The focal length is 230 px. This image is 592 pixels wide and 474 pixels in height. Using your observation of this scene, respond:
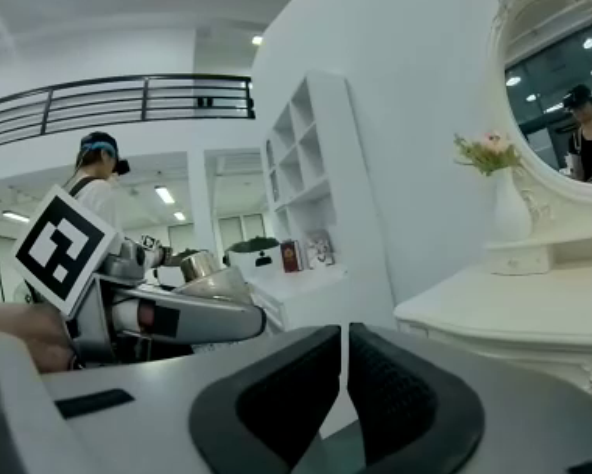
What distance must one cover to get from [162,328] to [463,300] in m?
0.583

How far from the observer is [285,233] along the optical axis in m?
1.966

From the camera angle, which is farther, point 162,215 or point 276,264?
point 162,215

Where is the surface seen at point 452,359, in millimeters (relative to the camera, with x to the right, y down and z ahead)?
(54, 46, 69)

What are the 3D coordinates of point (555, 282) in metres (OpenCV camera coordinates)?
(0.553, 0.124, 0.327)

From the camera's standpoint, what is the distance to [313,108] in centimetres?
112.0

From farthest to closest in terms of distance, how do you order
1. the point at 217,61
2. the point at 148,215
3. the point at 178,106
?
1. the point at 148,215
2. the point at 217,61
3. the point at 178,106

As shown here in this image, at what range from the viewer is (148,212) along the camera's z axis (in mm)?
4466

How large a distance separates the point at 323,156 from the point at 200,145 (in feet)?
8.325

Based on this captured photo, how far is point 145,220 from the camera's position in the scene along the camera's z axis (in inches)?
177.89

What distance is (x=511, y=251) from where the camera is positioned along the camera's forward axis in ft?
1.498

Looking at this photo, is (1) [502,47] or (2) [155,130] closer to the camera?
(1) [502,47]

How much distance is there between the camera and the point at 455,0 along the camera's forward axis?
48.2cm

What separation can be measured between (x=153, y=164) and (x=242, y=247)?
2.014 m

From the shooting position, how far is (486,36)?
447 millimetres

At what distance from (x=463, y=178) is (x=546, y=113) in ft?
1.178

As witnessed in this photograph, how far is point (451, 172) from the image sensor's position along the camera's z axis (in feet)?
2.421

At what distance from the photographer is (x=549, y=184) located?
0.395m

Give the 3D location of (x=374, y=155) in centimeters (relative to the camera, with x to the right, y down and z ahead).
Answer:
(39.8, -42.1, 111.3)

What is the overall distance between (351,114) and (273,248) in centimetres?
154.2

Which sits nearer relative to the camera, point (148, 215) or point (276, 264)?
point (276, 264)

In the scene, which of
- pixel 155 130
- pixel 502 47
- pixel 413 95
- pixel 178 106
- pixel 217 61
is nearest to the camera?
pixel 502 47

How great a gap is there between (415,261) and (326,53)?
147.4 cm
